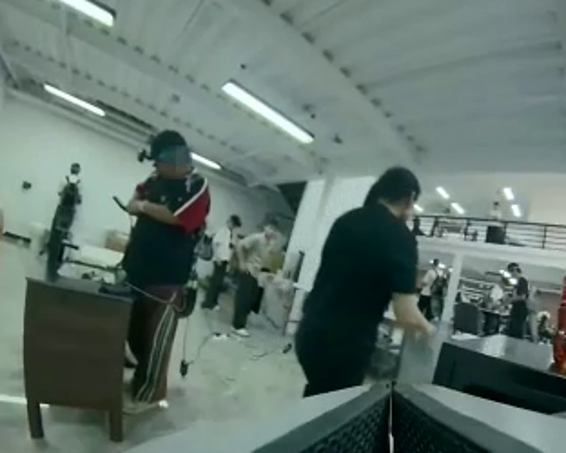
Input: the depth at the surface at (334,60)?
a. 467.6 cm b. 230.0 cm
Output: b. 230.0 cm
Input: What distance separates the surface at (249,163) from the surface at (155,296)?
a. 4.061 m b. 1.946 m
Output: a. 4.061 m
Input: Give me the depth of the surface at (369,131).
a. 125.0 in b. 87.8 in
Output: a. 125.0 in
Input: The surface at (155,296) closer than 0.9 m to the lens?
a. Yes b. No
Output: b. No
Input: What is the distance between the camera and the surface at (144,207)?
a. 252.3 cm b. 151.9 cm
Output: b. 151.9 cm
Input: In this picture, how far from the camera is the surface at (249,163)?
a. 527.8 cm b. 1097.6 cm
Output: a. 527.8 cm
